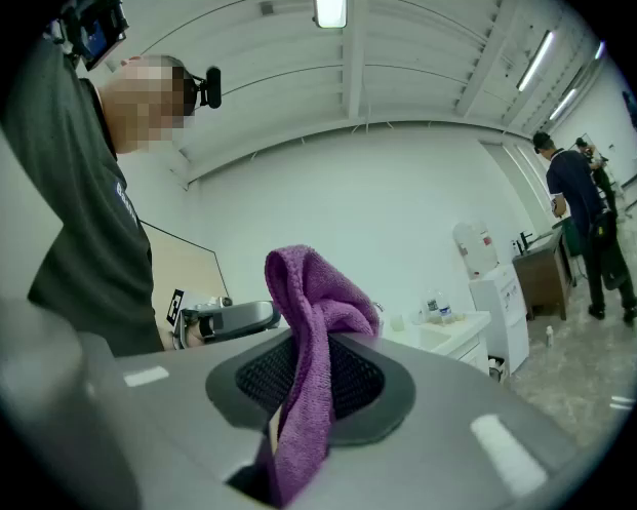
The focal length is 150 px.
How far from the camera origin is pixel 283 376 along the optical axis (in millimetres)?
82

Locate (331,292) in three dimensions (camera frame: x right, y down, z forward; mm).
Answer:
(9, 25, 100)

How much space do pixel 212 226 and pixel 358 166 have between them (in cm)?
154.4

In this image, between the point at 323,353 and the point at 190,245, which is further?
the point at 190,245

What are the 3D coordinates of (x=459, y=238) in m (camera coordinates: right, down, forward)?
(1.166, -0.132, 1.032)

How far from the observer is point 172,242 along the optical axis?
797mm

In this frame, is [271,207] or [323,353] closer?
[323,353]

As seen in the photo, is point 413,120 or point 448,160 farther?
point 413,120

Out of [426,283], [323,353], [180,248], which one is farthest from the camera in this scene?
[426,283]

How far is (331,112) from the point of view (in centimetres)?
134.1

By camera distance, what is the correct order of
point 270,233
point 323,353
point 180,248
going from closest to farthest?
1. point 323,353
2. point 180,248
3. point 270,233

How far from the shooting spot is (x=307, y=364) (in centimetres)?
8.3

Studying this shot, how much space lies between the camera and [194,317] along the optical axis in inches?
6.48

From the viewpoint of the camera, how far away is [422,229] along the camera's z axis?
114.8cm

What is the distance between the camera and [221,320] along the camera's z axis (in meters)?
0.155

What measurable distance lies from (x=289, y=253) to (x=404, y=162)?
1.811 metres

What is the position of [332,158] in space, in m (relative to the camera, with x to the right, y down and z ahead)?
(0.147, -0.979, 1.423)

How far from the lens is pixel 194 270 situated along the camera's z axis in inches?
35.61

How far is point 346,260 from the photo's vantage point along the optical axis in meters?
1.152

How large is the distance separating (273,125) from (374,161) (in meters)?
1.145

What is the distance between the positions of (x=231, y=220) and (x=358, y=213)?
45.75 inches

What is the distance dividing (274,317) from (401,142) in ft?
6.948

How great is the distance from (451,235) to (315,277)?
1545 mm
